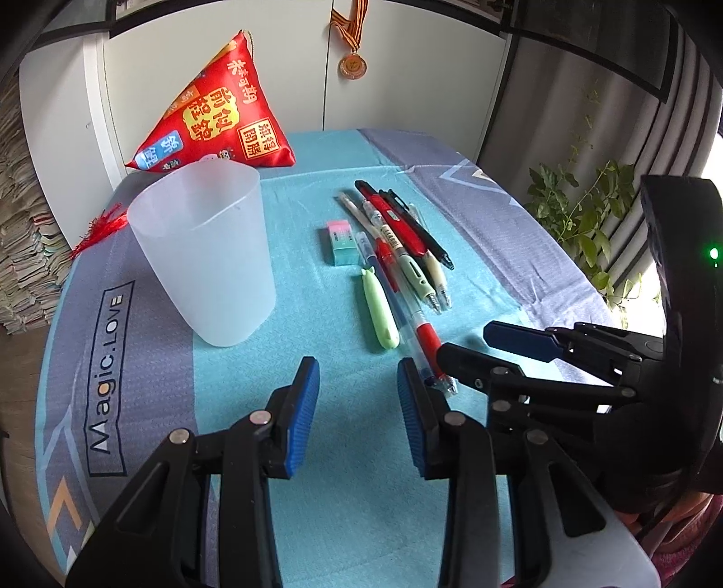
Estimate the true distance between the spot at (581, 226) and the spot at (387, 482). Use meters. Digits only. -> 0.679
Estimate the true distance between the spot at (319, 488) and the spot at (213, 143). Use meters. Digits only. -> 0.330
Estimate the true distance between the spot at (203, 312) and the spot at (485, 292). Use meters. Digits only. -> 0.208
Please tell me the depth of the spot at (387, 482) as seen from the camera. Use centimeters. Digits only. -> 12.3
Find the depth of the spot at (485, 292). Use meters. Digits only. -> 0.217
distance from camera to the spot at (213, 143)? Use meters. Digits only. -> 0.243
